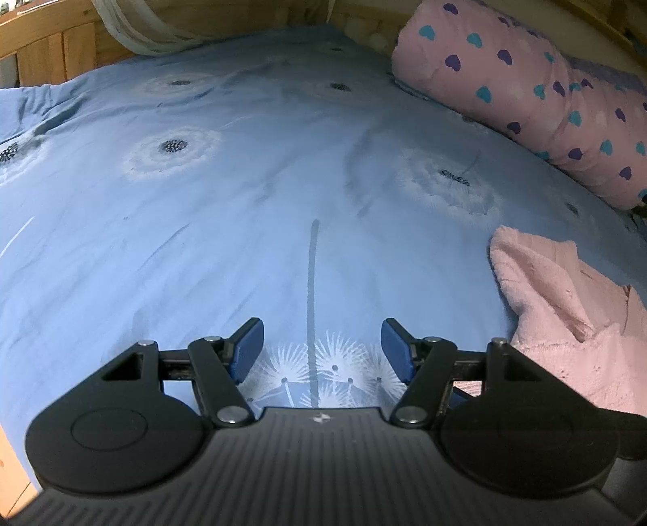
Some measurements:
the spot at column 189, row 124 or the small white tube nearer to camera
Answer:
no small white tube in view
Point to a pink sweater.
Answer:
column 566, row 315
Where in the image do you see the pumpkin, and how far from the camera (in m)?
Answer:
not visible
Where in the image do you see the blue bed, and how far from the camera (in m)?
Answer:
column 242, row 202, 0.280 m
